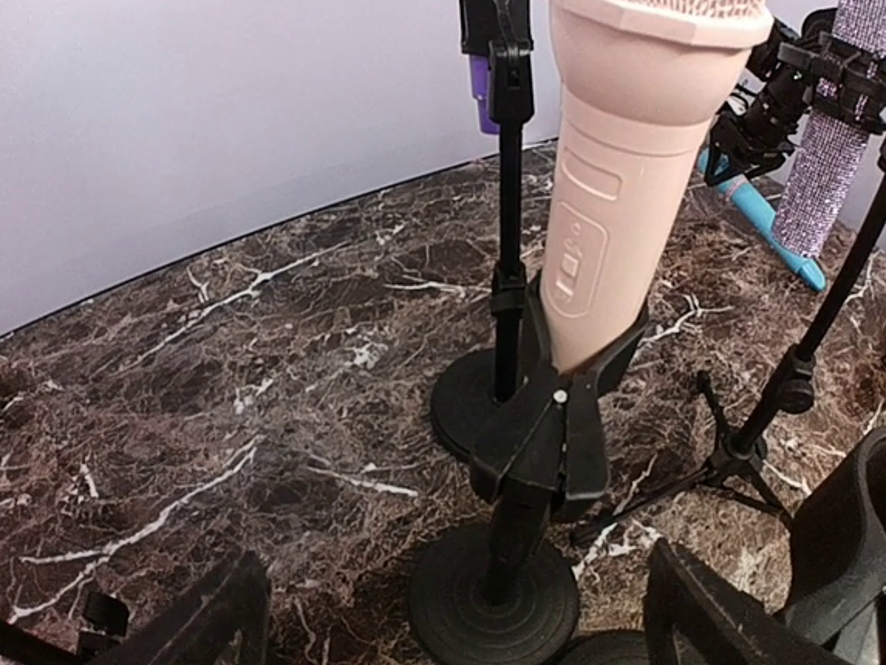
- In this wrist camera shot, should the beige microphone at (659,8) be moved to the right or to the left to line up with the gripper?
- Left
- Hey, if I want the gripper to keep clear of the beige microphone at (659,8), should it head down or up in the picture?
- Down
